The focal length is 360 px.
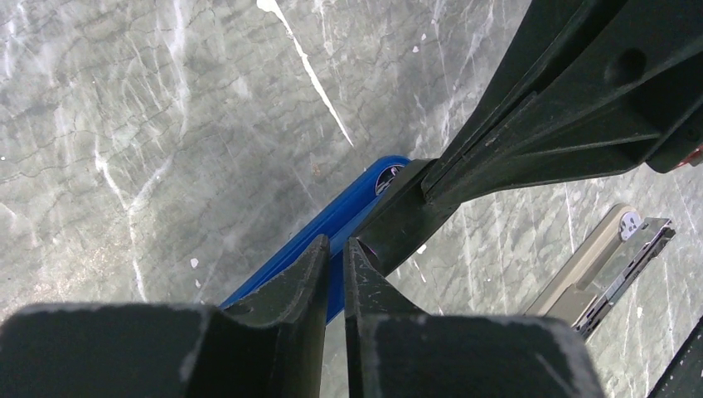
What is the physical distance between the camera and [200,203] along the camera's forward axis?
16.9 centimetres

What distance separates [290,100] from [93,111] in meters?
0.088

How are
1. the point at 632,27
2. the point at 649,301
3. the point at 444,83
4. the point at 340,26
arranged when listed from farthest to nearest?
1. the point at 649,301
2. the point at 444,83
3. the point at 340,26
4. the point at 632,27

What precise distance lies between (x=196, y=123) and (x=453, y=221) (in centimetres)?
16.1

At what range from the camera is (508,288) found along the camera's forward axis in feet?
0.823

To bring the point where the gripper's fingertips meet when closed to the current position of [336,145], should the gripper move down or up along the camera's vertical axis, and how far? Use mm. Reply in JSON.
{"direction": "up", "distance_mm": 48}

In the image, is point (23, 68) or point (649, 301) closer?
point (23, 68)

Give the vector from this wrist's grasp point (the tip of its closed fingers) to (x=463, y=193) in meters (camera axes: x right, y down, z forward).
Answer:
(0.050, -0.020, -0.009)

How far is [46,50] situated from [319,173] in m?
0.127

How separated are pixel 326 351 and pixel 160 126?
0.465 ft

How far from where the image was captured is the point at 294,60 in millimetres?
188

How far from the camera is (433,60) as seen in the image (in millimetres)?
224

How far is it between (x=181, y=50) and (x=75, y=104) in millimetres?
51

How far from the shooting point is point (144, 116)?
0.160 metres

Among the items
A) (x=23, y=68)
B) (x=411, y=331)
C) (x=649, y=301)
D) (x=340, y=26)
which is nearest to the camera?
(x=411, y=331)

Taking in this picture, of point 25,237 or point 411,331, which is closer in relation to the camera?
point 411,331

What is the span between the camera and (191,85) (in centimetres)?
16.7

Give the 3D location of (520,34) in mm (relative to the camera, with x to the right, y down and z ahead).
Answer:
(54, -53, 113)

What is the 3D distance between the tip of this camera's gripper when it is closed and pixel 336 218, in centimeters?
3.4

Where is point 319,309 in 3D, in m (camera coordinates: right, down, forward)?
(-0.009, 0.032, 0.107)

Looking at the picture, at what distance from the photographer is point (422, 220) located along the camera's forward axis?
0.152 meters

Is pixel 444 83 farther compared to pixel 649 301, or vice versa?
pixel 649 301

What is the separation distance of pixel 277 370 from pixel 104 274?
138 millimetres

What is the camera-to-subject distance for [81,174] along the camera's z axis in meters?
0.150

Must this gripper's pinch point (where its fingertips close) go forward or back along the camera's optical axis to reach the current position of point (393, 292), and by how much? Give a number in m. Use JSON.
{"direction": "back", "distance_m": 0.061}

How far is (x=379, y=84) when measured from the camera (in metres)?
0.209

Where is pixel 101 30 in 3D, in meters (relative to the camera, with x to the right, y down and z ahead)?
(-0.108, -0.074, 0.153)
